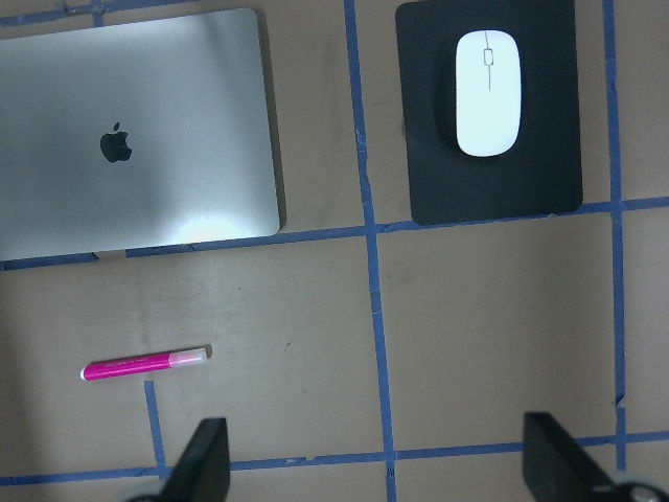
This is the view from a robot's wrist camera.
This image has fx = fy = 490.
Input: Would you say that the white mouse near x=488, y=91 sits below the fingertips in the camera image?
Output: No.
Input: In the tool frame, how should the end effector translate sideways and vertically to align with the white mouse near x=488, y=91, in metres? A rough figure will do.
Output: The sideways and vertical offset from the gripper's axis to the white mouse near x=488, y=91 is 0.12 metres to the right and 0.17 metres up.
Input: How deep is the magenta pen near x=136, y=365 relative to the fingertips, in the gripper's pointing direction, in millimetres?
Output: Looking down the gripper's axis, the fingertips are behind the magenta pen near x=136, y=365 by 336 millimetres.
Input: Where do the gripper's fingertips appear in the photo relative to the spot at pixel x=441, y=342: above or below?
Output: The gripper's fingertips appear below the spot at pixel x=441, y=342 in the photo.
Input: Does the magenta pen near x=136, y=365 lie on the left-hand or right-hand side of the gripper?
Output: Horizontally, the magenta pen near x=136, y=365 is offset from the gripper to the left.
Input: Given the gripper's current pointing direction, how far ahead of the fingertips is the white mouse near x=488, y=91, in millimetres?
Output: The white mouse near x=488, y=91 lies ahead of the gripper tips, along the gripper axis, by 300 millimetres.
